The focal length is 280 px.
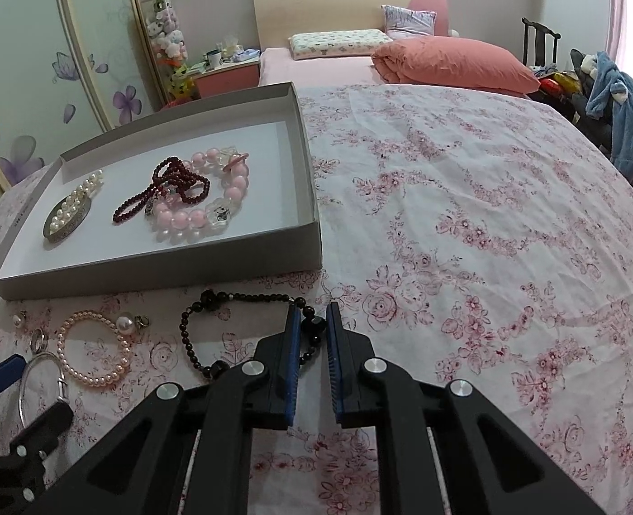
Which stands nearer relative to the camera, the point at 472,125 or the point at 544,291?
the point at 544,291

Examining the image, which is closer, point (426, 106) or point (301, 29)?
point (426, 106)

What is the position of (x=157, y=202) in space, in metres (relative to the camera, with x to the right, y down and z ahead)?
(-0.115, -0.039, 0.175)

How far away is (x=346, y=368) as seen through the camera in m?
0.081

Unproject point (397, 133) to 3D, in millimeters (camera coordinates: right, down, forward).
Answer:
(74, -112, 228)

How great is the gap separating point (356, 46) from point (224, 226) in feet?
5.666

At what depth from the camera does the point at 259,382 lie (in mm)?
75

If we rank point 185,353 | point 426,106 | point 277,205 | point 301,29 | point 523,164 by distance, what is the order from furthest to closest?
point 301,29, point 426,106, point 523,164, point 277,205, point 185,353

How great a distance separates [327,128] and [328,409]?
22.7 centimetres

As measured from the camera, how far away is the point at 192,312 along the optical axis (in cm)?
13.6

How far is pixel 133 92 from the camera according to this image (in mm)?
1347

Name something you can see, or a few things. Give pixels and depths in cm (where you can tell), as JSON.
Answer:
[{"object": "wardrobe", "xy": [20, 85]}, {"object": "grey tray", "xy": [156, 276], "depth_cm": 13.2}, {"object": "black bead bracelet", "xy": [187, 339]}]

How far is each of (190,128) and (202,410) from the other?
28.0 centimetres

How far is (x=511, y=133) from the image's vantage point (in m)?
0.232

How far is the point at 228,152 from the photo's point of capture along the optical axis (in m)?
0.203

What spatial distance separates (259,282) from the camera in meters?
0.145

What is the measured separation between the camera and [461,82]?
0.835 metres

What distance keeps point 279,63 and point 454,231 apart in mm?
1660
